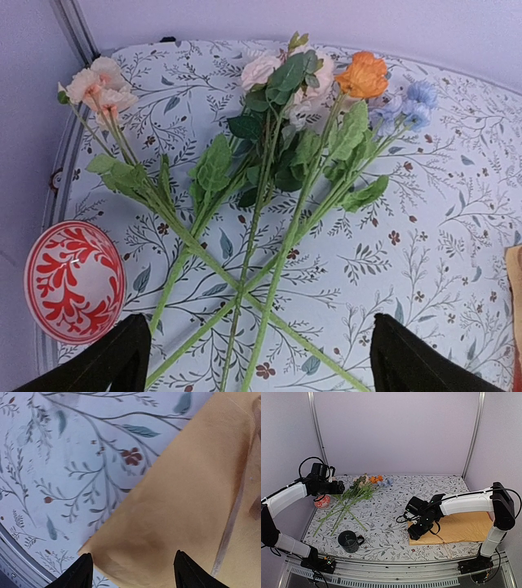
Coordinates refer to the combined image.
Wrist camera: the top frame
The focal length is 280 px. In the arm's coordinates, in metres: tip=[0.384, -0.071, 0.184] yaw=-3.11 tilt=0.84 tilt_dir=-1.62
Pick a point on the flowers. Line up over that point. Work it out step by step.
Flowers: pixel (277, 164)
Going straight down, the gripper lands at: (244, 313)
Error right in the picture: about 0.033 m
Error up in the picture: about 0.149 m
Picture right, in the arm's axes = (cos(yaw), sin(yaw)) = (cos(-3.11), sin(-3.11)) = (-1.000, -0.032)
Picture up, in the arm's axes = (-sin(yaw), cos(yaw)) = (0.032, -1.000)
Move = error right * picture right + error up * picture up = 0.033 * (-1.000, -0.032) + 0.149 * (0.032, -1.000) = (-0.028, -0.150) m
Target = tip + move = (0.384, -0.071) + (-0.028, -0.150) = (0.356, -0.221) m
Distance to move = sqrt((-0.028)^2 + (-0.150)^2) = 0.153 m
Lined up before moving (within 0.02 m)? 0.153 >= 0.02, so no
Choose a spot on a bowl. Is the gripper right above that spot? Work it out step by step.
Bowl: pixel (73, 282)
Going straight down, the gripper lands at: (244, 313)
Error right in the picture: about -0.182 m
Error up in the picture: about 0.017 m
Picture right, in the arm's axes = (cos(yaw), sin(yaw)) = (cos(-3.11), sin(-3.11)) = (-1.000, -0.032)
Picture up, in the arm's axes = (-sin(yaw), cos(yaw)) = (0.032, -1.000)
Move = error right * picture right + error up * picture up = -0.182 * (-1.000, -0.032) + 0.017 * (0.032, -1.000) = (0.183, -0.011) m
Target = tip + move = (0.384, -0.071) + (0.183, -0.011) = (0.567, -0.082) m
Distance to move = sqrt(0.183^2 + (-0.011)^2) = 0.183 m
Lined up (within 0.02 m)? 0.183 >= 0.02, so no
